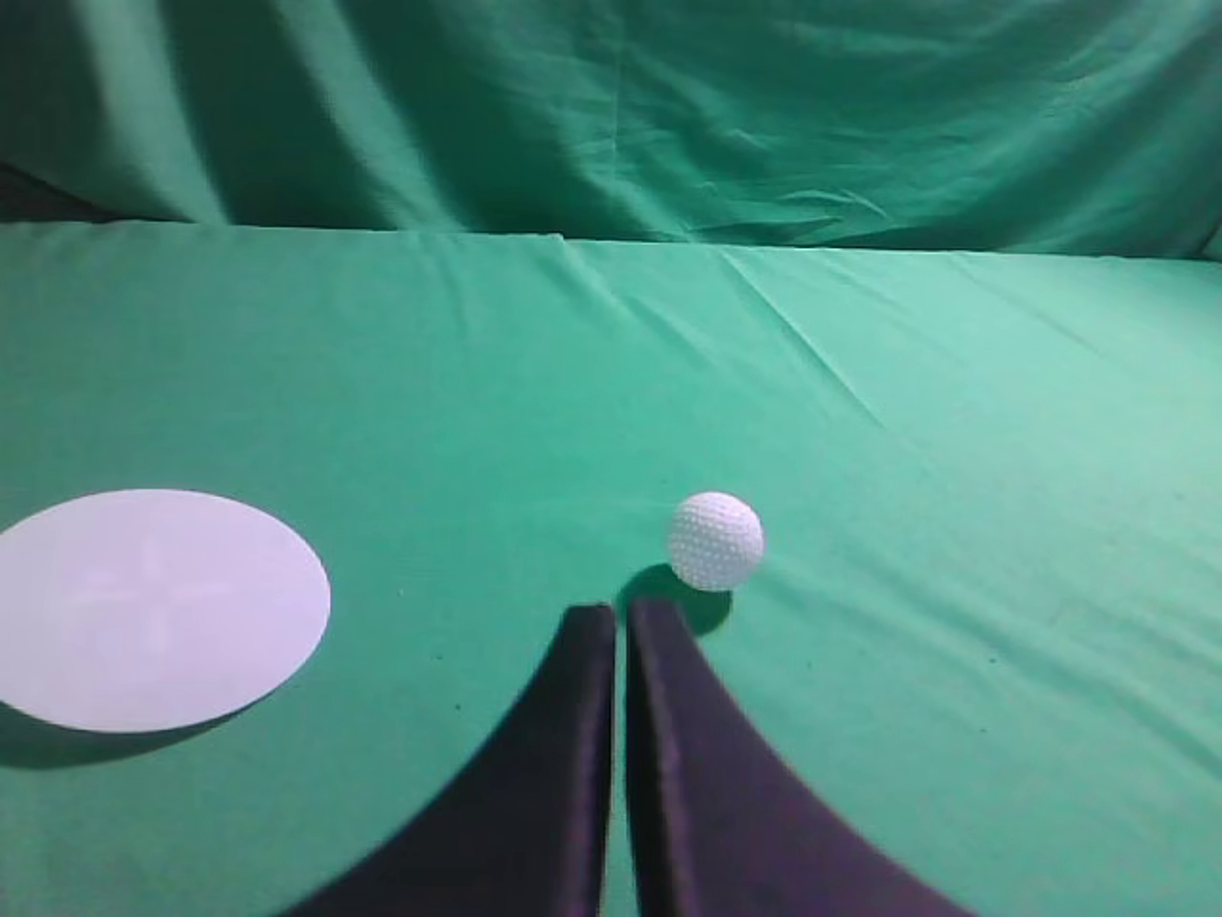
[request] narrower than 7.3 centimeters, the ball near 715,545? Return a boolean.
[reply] True
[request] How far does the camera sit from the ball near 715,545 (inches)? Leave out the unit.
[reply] 14.5
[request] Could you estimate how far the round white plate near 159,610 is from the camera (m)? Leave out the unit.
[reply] 0.331
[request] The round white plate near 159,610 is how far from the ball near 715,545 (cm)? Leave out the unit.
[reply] 20.3
